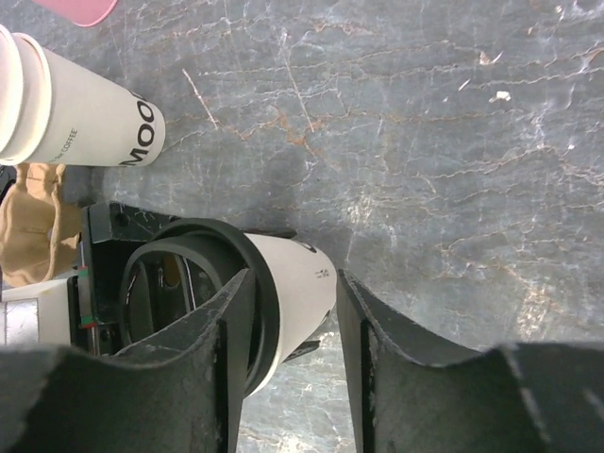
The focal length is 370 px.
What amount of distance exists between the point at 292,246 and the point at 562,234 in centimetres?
15.2

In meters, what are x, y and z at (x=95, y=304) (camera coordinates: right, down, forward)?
(-0.097, 0.037, 0.174)

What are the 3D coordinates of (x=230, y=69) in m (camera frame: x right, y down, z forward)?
(-0.057, -0.130, 0.303)

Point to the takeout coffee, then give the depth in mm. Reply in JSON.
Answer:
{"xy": [297, 277], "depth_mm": 190}

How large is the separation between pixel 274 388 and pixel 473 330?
0.154 meters

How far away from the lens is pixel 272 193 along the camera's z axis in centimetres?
28.6

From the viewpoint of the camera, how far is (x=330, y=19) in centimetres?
26.4

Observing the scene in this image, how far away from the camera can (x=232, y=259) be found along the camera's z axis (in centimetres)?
15.6

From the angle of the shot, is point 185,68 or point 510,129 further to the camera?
point 185,68

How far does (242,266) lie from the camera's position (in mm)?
155

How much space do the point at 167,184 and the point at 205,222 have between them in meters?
0.187

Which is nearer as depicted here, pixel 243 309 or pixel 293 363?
pixel 243 309

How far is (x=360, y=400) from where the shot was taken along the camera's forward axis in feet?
0.304

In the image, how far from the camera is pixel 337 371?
0.263 meters

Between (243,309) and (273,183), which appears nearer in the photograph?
(243,309)

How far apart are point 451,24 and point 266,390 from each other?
0.289 metres

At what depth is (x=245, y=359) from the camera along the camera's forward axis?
11.8cm

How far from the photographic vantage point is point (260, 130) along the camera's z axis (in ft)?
0.953
